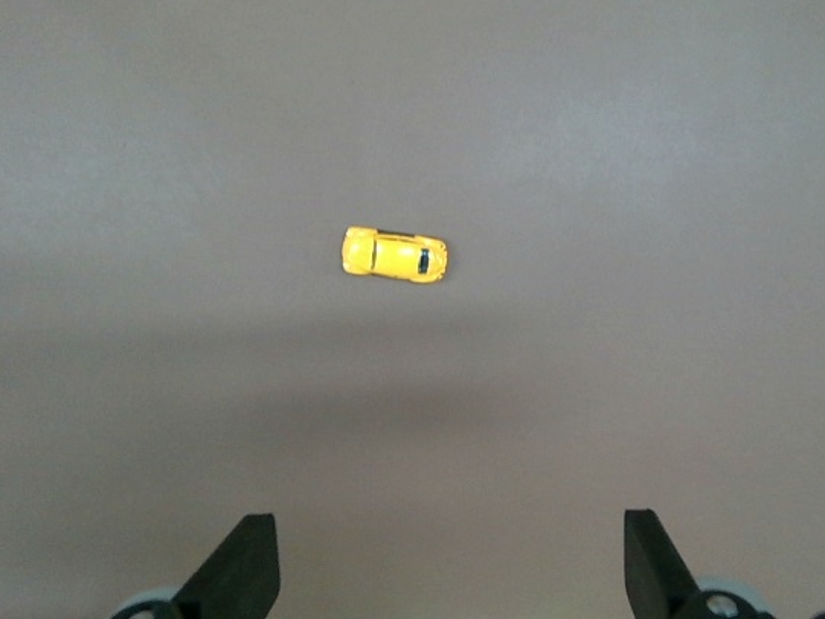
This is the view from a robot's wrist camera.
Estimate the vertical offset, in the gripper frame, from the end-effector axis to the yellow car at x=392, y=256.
2.3 inches up

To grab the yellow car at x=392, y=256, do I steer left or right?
Left

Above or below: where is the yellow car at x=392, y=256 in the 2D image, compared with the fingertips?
Above

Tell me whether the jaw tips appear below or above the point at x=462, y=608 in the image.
Above

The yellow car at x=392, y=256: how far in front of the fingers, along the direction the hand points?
16.4 inches

